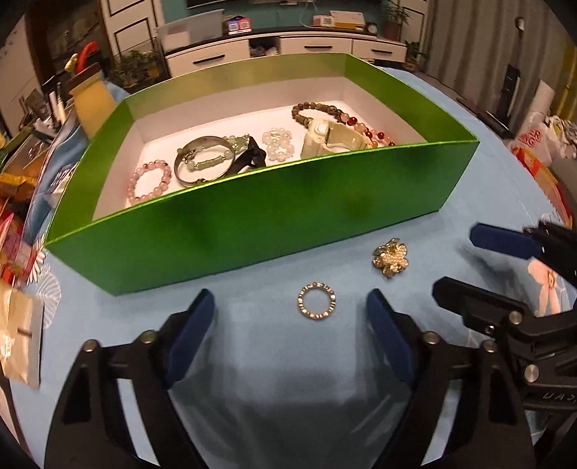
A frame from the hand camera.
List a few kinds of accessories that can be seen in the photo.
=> Bracelets, watches, a ring
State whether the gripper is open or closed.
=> The gripper is open.
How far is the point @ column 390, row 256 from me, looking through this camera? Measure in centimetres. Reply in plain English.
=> Approximately 12.9 centimeters.
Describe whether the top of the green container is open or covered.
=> Open at the top
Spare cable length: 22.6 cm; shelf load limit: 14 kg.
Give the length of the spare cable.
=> The spare cable is 22.6 cm long.
